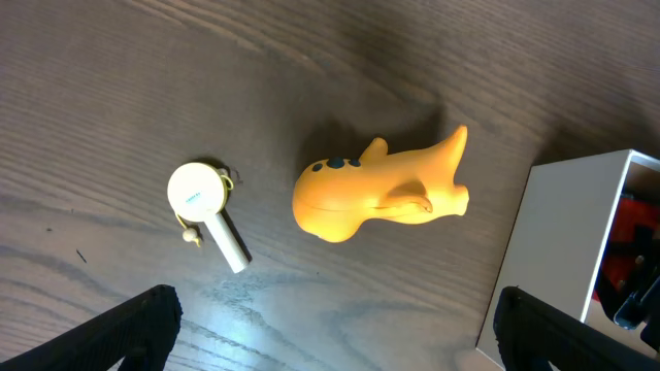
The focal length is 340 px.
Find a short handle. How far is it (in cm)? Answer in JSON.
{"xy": [223, 236], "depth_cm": 28.6}
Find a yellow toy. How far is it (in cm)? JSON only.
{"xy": [395, 187], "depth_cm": 25.0}
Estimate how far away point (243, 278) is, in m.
0.297
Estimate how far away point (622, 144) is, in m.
0.345
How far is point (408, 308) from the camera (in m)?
0.311
